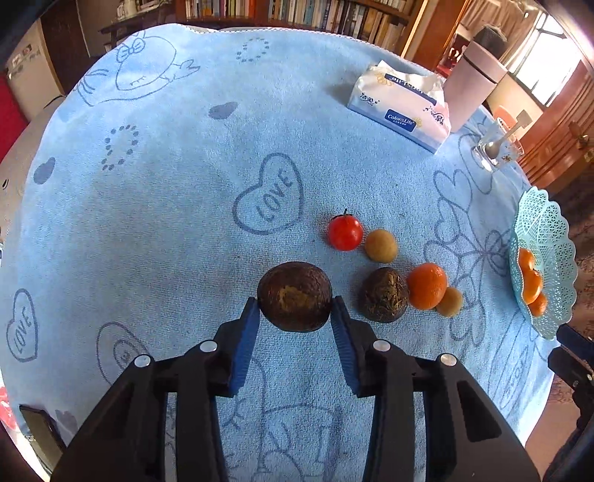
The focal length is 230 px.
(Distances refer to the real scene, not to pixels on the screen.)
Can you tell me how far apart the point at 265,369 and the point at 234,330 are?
74mm

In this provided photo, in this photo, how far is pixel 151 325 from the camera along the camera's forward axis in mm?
139

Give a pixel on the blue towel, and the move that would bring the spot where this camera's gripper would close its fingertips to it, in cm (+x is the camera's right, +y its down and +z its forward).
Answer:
[167, 208], offset (-10.6, -6.5, 3.8)

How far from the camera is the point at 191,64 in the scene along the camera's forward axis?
23.8 cm

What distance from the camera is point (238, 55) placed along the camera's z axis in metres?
0.250

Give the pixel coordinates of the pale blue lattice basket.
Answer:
(553, 237)

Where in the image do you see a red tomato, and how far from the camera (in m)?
(344, 233), 0.164 m

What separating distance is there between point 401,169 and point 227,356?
0.229 metres

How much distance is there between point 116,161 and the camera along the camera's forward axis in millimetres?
170

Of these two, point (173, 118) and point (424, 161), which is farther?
point (424, 161)

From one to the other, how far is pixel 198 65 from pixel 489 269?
47.3 cm

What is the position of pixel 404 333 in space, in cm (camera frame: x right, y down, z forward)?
(9.0, 7.3, 16.2)

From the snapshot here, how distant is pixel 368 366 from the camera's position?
69mm

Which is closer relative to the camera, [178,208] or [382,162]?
[178,208]

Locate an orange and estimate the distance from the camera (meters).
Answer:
[427, 286], 0.148 meters

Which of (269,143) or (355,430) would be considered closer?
(355,430)

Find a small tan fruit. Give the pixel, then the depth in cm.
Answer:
(450, 301), 15.7 cm

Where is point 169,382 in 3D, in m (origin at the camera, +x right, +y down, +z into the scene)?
(-0.045, 0.049, 0.062)

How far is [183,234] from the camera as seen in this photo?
164mm

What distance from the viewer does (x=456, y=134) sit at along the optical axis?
0.267 meters

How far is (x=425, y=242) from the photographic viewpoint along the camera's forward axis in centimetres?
19.1

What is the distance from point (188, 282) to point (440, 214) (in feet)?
0.800
